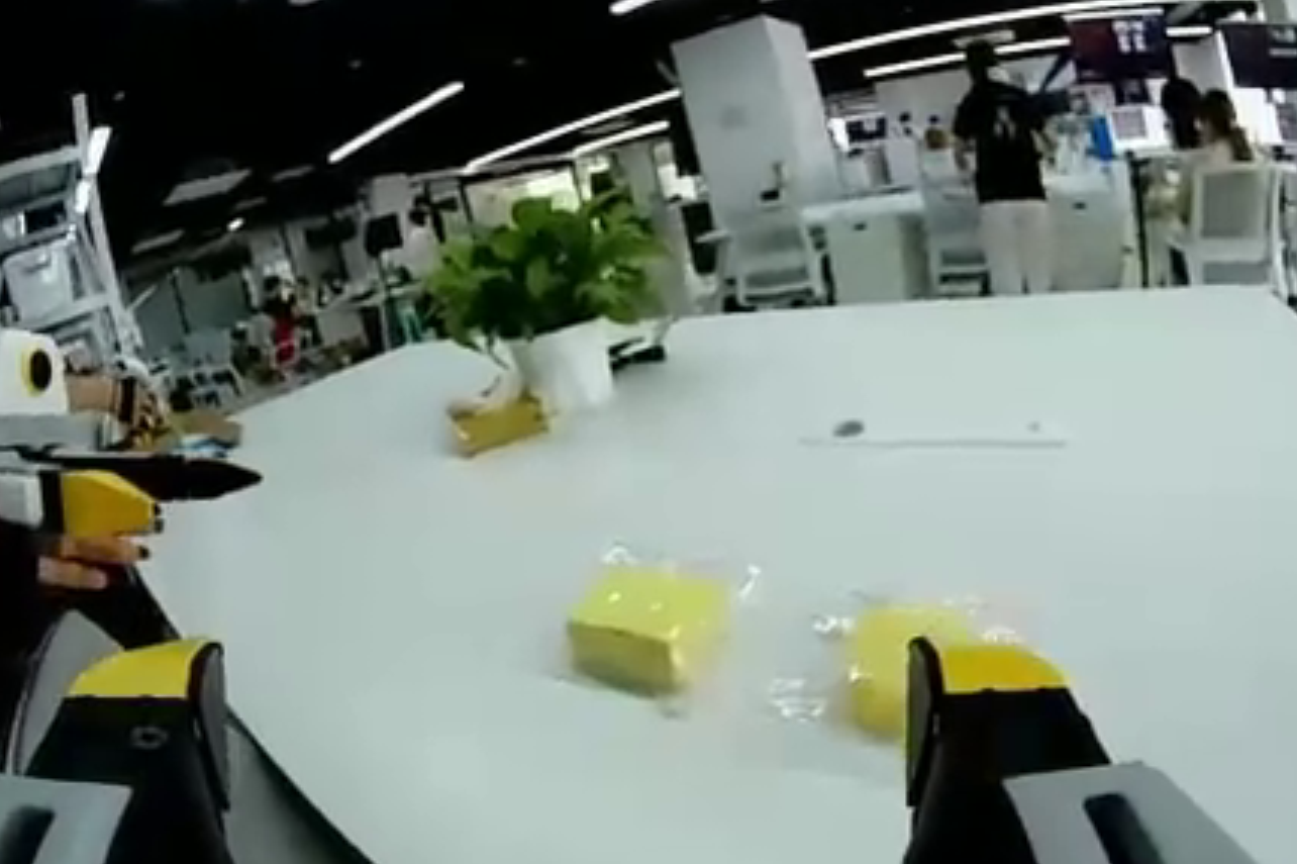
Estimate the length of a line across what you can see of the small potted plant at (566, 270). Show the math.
Actual size ~ 29.1 cm
Endpoints: (510, 347), (624, 193)
Size in pixels = sqrt((624 - 510)**2 + (347 - 193)**2) = 192 px
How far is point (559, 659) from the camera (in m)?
0.418
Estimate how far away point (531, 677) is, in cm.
40.3
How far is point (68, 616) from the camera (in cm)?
29.3
